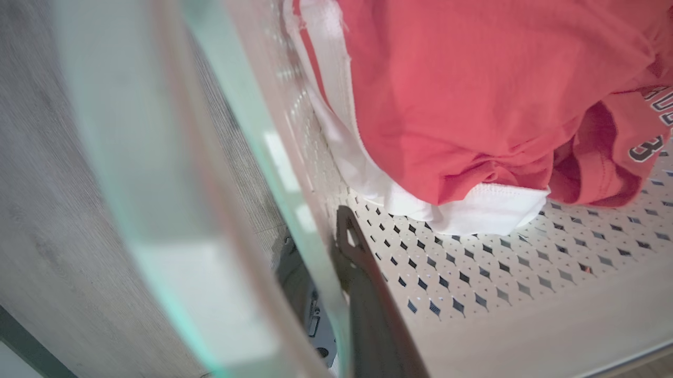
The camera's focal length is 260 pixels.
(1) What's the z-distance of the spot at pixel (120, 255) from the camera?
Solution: It's roughly 19.4 inches from the lens.
